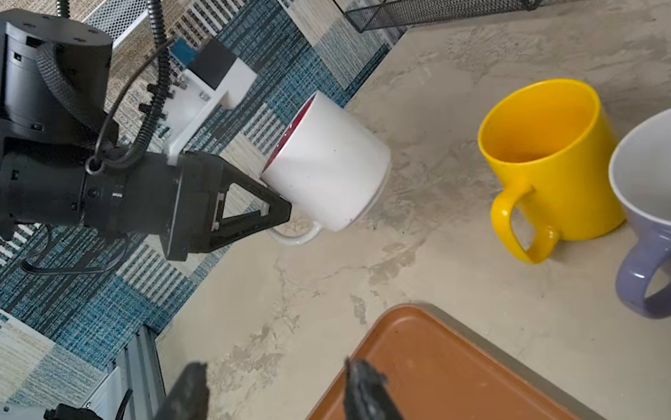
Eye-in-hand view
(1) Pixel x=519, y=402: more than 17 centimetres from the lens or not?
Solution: yes
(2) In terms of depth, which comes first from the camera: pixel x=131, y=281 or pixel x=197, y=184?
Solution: pixel x=197, y=184
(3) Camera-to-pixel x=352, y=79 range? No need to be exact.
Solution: 83 centimetres
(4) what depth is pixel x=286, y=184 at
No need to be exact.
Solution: 31 centimetres
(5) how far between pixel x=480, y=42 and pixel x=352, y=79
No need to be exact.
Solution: 29 centimetres
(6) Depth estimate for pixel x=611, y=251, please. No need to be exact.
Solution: 34 centimetres
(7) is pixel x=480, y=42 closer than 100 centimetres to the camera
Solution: yes
